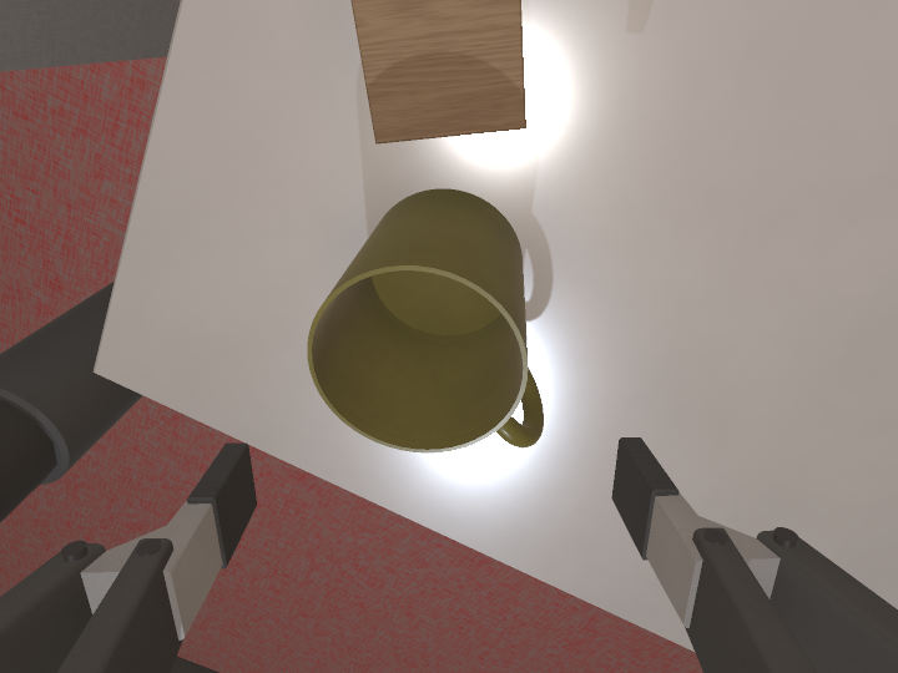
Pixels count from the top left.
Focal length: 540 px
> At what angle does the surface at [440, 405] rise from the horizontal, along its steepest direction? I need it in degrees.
90°.
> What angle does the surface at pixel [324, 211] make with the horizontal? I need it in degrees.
0°.
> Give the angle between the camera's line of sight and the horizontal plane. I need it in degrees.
59°.
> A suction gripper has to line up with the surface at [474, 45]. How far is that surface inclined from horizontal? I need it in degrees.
0°.
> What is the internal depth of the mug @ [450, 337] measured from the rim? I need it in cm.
9.3 cm.
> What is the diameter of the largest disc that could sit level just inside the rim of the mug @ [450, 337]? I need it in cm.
7.9 cm.
